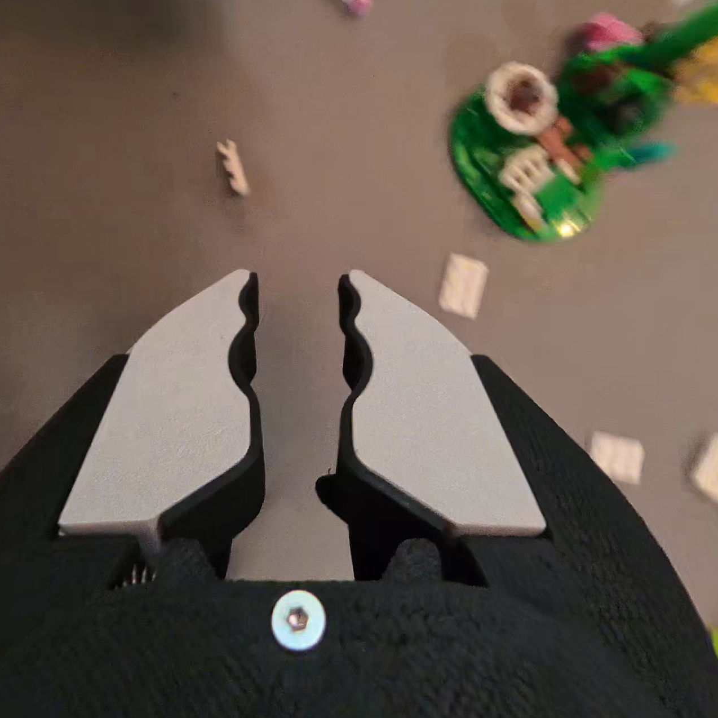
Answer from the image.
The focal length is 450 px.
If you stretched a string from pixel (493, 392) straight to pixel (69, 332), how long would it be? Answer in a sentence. In the real scene, pixel (493, 392) and pixel (69, 332) are separated by 0.163 m, point to point.
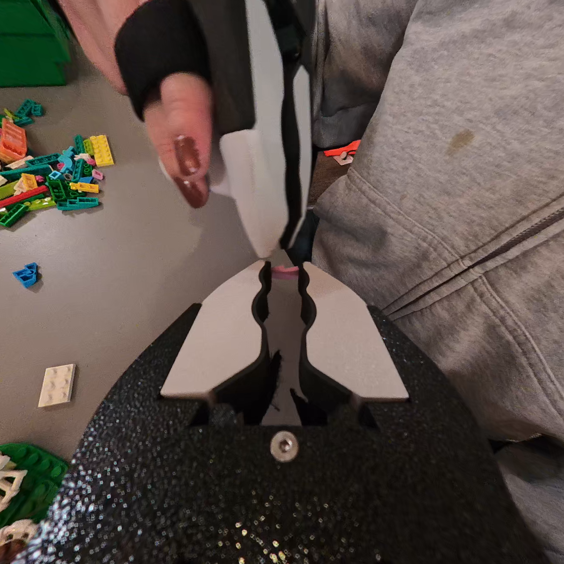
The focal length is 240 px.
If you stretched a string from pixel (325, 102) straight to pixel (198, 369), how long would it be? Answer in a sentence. In the real scene, pixel (325, 102) and pixel (198, 369) are separated by 0.314 m, point to point.
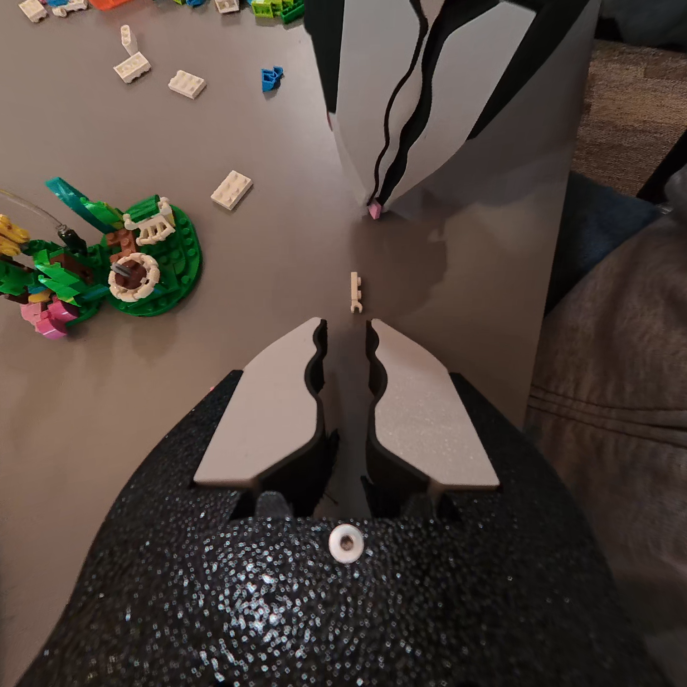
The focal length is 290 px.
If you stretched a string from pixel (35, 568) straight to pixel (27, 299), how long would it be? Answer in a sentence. In the real scene, pixel (35, 568) and pixel (27, 299) are separated by 0.141 m, point to point.
